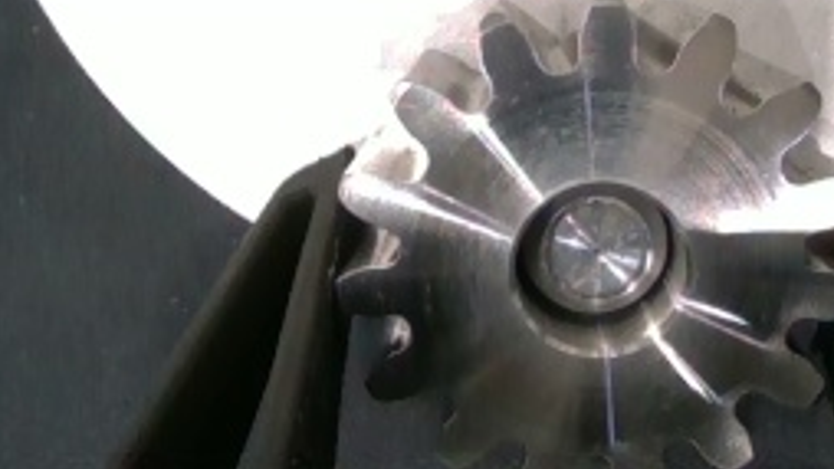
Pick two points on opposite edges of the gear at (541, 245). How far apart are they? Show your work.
Physical span ≈ 4.2 cm
Opposite edges: (366, 245), (806, 245)
Apparent span = 806 − 366 = 440 px
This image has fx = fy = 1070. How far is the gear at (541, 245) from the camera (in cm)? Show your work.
Depth = focal length × physical span ÷ apparent span = 1070 × 4.2 ÷ 440 = 10.2 cm
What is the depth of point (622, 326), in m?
0.104
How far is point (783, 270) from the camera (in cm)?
10.0
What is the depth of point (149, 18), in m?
0.130
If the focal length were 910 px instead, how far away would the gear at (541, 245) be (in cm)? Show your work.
Depth = focal length × physical span ÷ apparent span = 910 × 4.2 ÷ 440 = 8.7 cm
